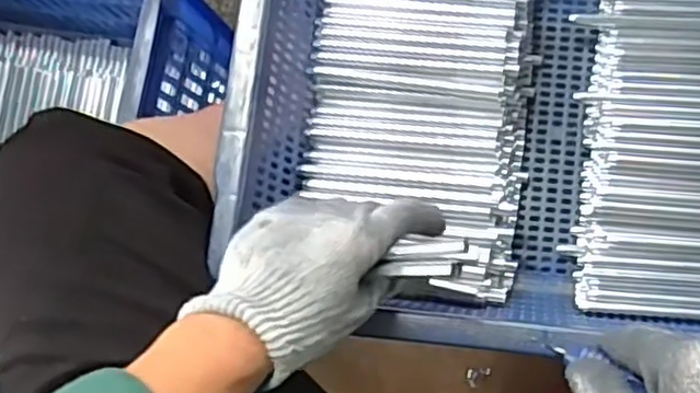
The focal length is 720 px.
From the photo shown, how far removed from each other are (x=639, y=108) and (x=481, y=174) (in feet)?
0.426

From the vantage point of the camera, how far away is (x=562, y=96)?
1.883 feet

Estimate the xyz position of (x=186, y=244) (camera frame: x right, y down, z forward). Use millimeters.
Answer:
(-97, 31, 473)

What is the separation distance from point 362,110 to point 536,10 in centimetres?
17.6

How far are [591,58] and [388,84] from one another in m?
0.172

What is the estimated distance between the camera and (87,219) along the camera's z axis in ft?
1.430

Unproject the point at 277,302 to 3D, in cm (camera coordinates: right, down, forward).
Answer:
(-3.4, 5.5, 37.7)

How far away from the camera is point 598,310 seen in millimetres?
487

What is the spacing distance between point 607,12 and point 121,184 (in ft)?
1.250

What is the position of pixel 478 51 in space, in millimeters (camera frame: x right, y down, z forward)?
(100, -109, 538)

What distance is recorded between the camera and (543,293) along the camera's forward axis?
536 millimetres

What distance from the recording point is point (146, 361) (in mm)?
367

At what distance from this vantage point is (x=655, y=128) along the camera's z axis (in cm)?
50.6

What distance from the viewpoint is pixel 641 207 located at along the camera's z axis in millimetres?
499

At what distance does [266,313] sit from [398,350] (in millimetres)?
455

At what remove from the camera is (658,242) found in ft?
1.610

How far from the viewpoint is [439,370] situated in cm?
79.2

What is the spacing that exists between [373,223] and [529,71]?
24.4 centimetres
